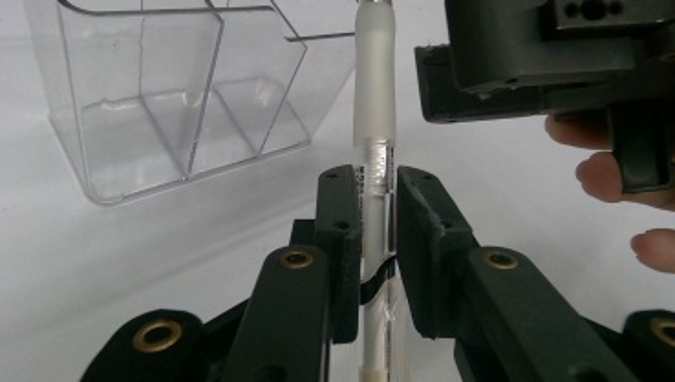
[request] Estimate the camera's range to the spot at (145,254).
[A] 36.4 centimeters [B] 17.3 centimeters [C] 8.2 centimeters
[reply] [B] 17.3 centimeters
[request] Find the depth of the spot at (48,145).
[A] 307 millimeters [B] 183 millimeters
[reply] [B] 183 millimeters
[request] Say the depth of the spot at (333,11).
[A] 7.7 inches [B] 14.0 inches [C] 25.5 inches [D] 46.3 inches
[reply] [A] 7.7 inches
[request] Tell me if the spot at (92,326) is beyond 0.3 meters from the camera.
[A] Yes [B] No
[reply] [B] No
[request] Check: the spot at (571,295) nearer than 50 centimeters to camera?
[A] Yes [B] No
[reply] [A] Yes
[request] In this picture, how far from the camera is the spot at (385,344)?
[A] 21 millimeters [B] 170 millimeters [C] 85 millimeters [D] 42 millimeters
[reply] [C] 85 millimeters
